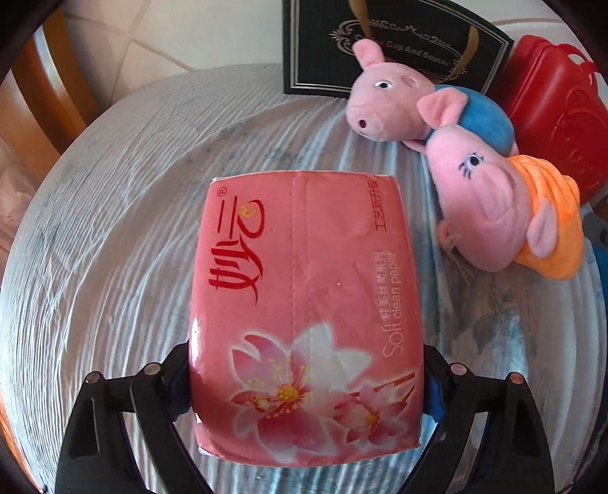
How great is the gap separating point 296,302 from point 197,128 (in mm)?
244

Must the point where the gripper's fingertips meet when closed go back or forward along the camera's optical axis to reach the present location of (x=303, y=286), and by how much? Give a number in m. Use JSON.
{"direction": "back", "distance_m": 0.052}

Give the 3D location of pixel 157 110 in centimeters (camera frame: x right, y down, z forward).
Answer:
(-21.3, -21.4, 24.3)

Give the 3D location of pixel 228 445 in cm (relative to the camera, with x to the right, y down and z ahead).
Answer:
(-2.7, 6.8, 6.1)

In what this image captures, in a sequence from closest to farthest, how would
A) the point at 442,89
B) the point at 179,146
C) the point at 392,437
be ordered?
the point at 392,437 < the point at 442,89 < the point at 179,146

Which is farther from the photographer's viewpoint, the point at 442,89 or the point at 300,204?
the point at 442,89

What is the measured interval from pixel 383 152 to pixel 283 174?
0.155m

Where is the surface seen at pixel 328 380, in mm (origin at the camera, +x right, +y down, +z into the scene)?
(8, 40, 68)

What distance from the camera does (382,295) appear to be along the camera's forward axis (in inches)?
3.01

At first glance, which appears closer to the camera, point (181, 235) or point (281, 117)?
point (181, 235)

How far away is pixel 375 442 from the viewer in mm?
60

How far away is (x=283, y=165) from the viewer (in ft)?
0.620

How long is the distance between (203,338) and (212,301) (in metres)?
0.014

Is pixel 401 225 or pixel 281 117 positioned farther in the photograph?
pixel 281 117

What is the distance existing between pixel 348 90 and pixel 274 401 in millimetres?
306

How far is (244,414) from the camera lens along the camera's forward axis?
2.55 inches

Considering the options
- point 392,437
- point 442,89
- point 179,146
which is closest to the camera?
point 392,437

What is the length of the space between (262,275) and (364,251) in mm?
37

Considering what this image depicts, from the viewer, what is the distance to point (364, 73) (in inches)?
6.54

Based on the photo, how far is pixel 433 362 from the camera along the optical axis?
0.074 m

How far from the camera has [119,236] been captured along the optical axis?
0.158 m

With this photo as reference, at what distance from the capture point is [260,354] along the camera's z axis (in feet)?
0.234

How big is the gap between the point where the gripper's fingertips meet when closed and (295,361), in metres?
0.060

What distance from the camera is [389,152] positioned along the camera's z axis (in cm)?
20.1

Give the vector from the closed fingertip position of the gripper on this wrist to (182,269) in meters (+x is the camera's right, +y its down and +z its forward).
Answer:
(-0.085, -0.026, 0.019)

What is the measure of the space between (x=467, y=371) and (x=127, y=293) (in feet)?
0.693

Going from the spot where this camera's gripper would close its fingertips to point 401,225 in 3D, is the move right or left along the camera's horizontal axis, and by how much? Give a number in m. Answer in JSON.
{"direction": "right", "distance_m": 0.038}
